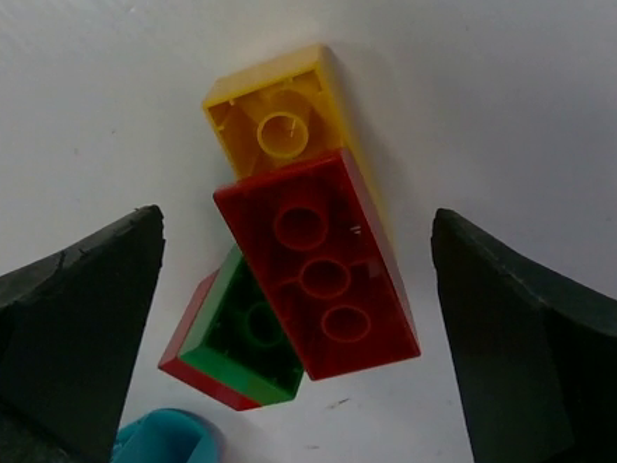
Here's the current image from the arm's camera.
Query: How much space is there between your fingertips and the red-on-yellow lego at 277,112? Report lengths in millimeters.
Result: 32 mm
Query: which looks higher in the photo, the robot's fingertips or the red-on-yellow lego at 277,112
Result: the red-on-yellow lego at 277,112
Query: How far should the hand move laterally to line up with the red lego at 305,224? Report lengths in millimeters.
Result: 3 mm right
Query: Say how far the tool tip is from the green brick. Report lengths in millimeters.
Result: 38 mm
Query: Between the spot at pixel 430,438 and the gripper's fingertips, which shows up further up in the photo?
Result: the gripper's fingertips
